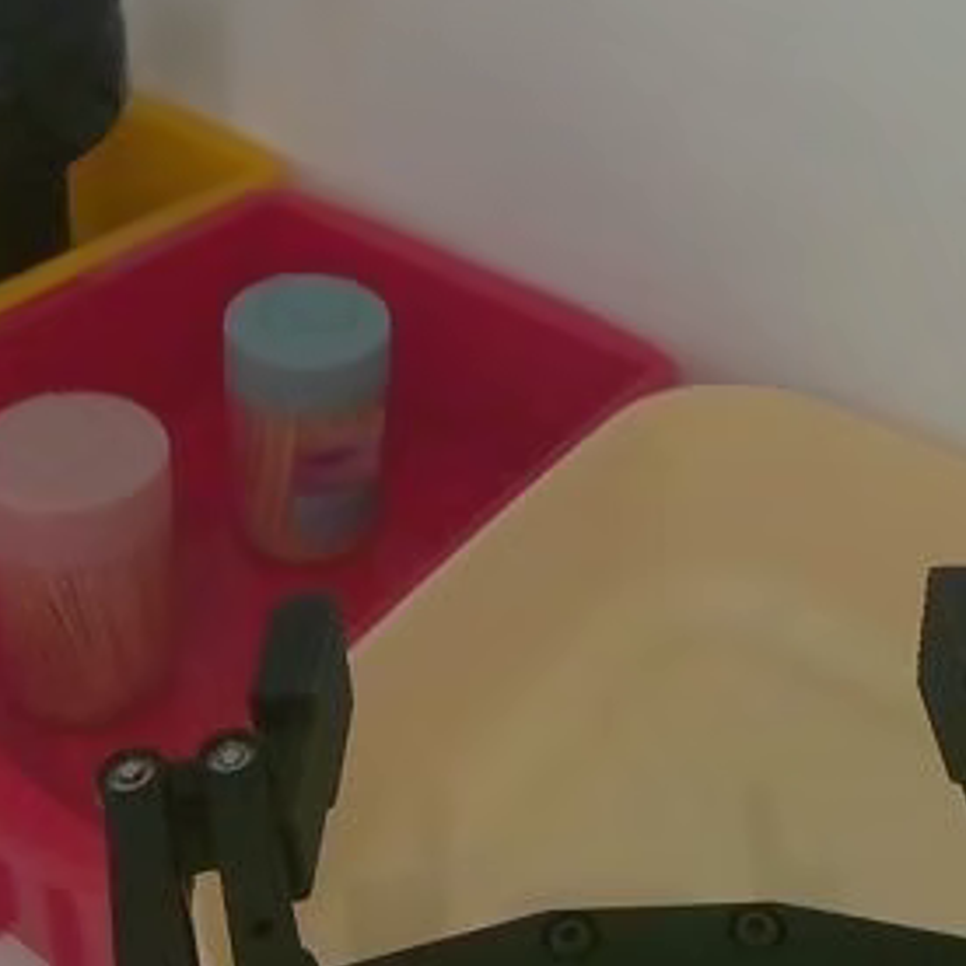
[INFO] the blue-lidded canister @ column 306, row 337 major axis length: 8.8 cm
[INFO] far object the blue-lidded canister @ column 306, row 337 vs the pink-lidded canister @ column 71, row 467: The blue-lidded canister
[INFO] width across the blue-lidded canister @ column 306, row 337: 4.4 cm
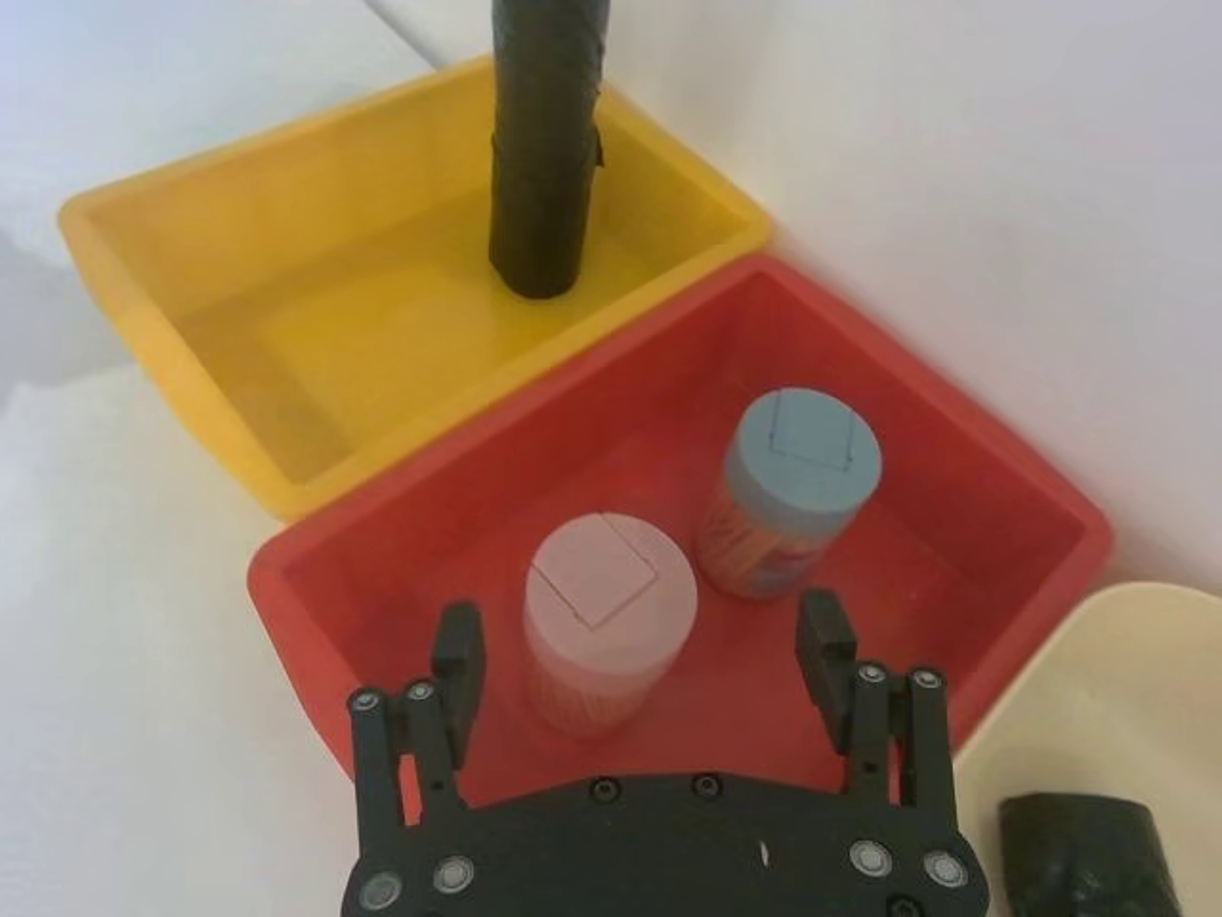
[INFO] width across the pink-lidded canister @ column 608, row 581: 4.6 cm
